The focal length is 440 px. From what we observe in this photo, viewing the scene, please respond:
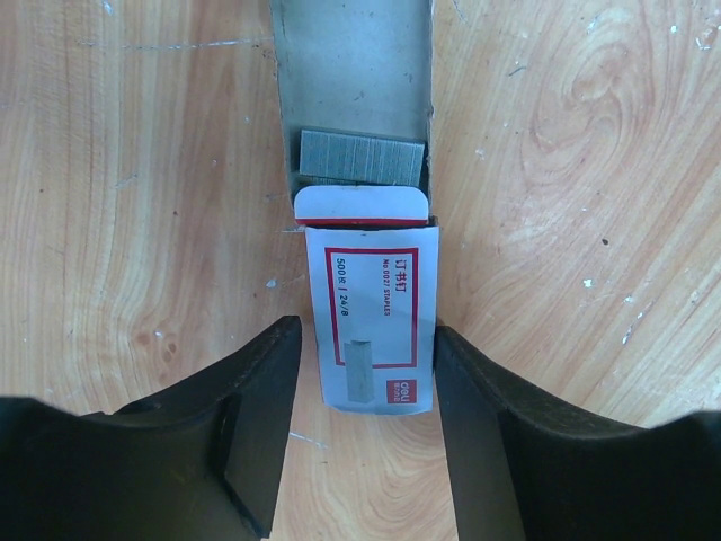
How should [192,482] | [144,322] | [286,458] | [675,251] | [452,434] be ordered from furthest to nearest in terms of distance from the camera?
[286,458] → [144,322] → [675,251] → [452,434] → [192,482]

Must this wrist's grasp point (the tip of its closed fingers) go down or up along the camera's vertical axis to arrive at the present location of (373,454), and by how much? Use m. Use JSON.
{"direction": "down", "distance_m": 0.056}

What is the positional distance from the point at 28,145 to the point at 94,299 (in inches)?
2.16

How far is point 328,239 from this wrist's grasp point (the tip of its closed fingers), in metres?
0.04

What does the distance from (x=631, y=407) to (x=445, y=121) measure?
123 mm

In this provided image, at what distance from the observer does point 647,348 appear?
0.15 metres

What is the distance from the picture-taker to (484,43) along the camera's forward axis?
0.11 m

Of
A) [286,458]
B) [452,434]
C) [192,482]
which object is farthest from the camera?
[286,458]

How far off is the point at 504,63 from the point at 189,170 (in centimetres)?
9.5

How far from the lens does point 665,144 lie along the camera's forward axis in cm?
11.9

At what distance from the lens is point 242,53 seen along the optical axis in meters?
0.12

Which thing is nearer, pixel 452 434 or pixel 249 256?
pixel 452 434

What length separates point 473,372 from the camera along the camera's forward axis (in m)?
0.10

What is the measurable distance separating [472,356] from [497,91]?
0.07 m

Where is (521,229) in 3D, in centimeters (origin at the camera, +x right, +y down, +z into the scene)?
(4.6, -1.4, 13.3)

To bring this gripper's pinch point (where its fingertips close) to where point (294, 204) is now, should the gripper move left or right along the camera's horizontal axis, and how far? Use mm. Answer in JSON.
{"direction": "left", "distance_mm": 20}

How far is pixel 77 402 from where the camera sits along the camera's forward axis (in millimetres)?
184

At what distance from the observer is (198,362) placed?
0.552ft

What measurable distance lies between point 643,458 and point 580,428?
2.6 cm

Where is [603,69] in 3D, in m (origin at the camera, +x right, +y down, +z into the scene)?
(0.061, -0.053, 0.112)

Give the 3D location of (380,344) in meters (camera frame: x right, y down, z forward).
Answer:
(0.004, 0.022, 0.136)

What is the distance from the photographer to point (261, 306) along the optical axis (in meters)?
0.15

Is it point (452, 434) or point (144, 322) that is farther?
point (144, 322)

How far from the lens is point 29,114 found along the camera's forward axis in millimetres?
131

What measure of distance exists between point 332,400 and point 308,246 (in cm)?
5.5

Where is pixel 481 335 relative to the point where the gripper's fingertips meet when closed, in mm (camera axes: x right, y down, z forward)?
(40, 2, 1)
